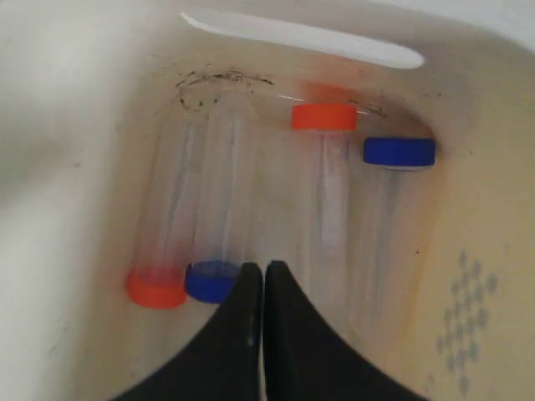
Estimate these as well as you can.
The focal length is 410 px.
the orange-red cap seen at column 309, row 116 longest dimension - 0.035 metres
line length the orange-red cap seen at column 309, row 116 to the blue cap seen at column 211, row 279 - 0.114 metres
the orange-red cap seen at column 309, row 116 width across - 0.014 metres
